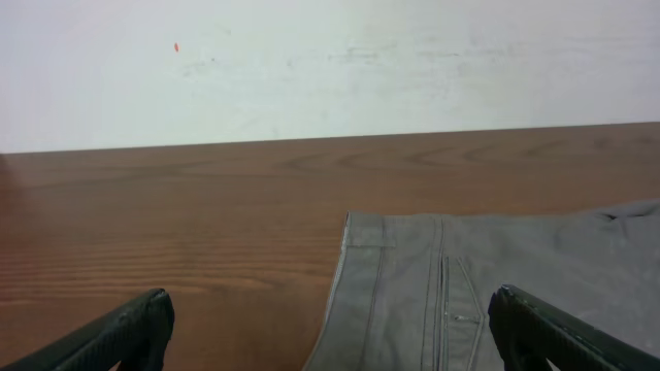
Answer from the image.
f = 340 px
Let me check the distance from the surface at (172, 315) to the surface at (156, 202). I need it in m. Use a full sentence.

A straight line from the surface at (172, 315) to the surface at (156, 202) would be 0.384 m long.

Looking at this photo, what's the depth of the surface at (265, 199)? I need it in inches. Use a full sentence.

Seen from the camera, the surface at (265, 199) lies at a depth of 17.1 in.

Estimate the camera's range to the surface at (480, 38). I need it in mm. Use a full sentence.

Looking through the camera, the surface at (480, 38) is about 529 mm away.

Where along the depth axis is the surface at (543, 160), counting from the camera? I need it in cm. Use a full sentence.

From the lens, the surface at (543, 160) is about 51.8 cm away.

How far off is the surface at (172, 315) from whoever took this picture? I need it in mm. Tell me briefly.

The surface at (172, 315) sits 98 mm from the camera.

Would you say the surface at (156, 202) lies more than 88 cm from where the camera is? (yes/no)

no

